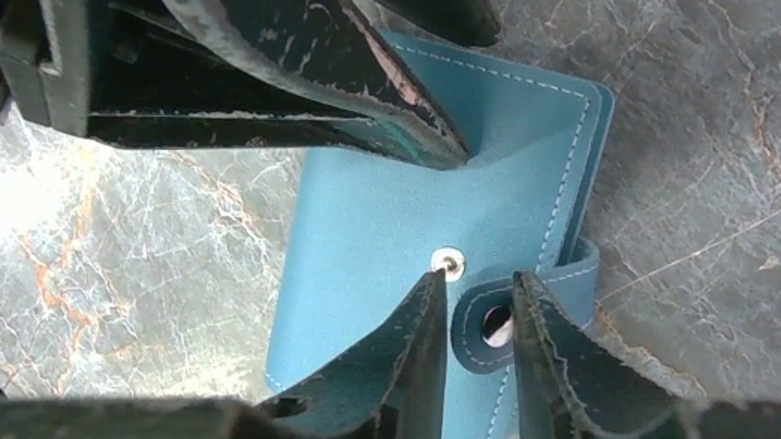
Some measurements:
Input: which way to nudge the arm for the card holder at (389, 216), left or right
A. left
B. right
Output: A
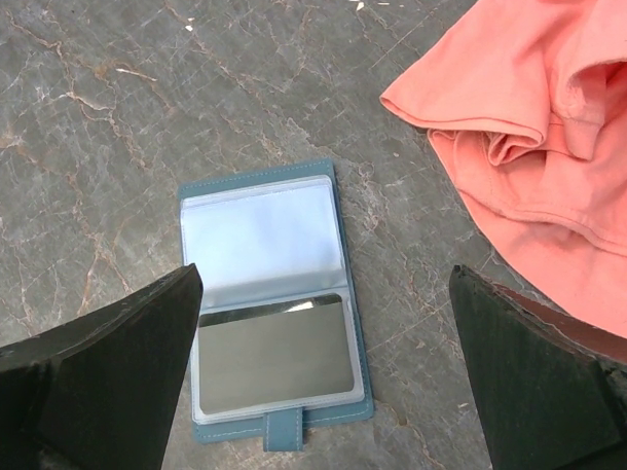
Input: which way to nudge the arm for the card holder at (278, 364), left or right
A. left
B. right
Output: A
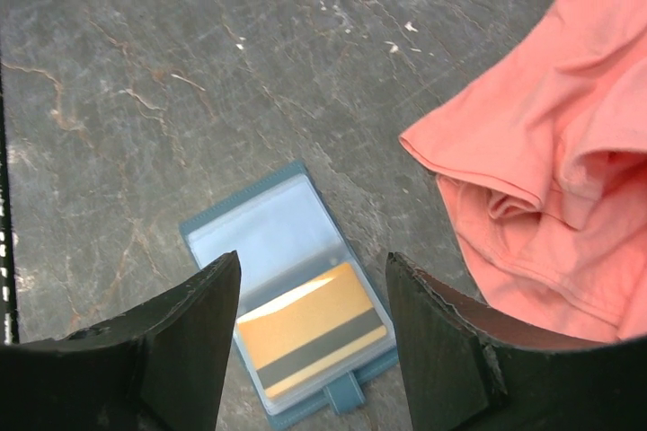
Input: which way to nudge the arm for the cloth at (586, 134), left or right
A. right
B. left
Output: A
